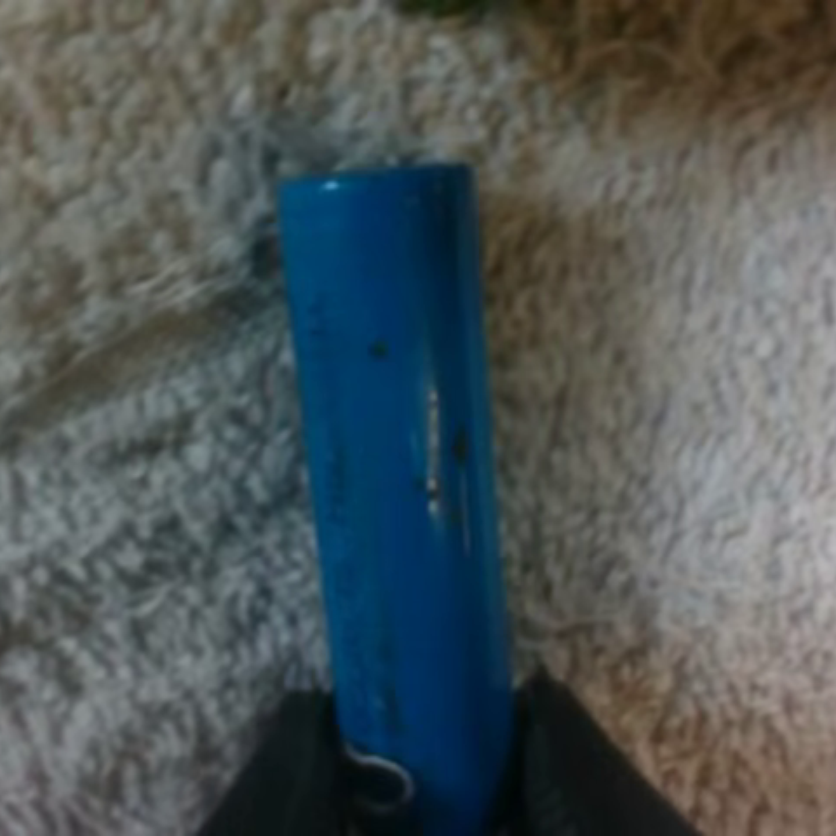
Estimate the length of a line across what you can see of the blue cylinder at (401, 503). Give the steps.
Real size ≈ 1.3 cm
Edge pixels: (314, 511), (493, 496)
Size in pixels = √((493 − 314)² + (511 − 496)²) = 180 px
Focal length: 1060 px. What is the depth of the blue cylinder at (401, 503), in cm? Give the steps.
Depth = focal length × real size / size in pixels = 1060 × 1.3 / 180 = 7.7 cm
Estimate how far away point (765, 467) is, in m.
0.109
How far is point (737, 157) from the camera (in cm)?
10.1
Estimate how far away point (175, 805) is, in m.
0.113
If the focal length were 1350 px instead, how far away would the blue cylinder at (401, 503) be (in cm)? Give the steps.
Depth = focal length × real size / size in pixels = 1350 × 1.3 / 180 = 9.8 cm
